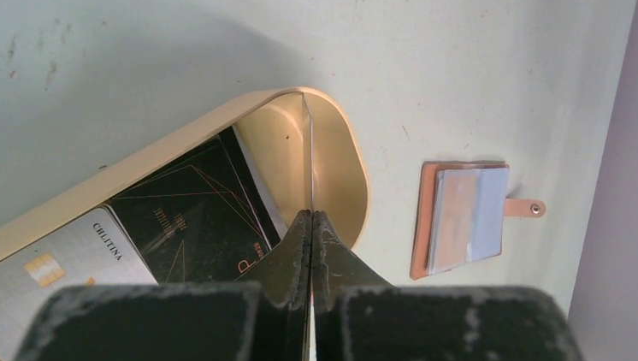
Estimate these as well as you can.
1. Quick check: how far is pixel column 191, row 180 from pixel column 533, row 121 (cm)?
43.2
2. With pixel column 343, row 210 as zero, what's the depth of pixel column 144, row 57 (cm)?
-5.3
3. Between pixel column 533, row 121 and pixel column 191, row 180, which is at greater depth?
pixel column 533, row 121
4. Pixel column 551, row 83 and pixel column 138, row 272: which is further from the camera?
pixel column 551, row 83
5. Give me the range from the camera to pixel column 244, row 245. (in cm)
18.9
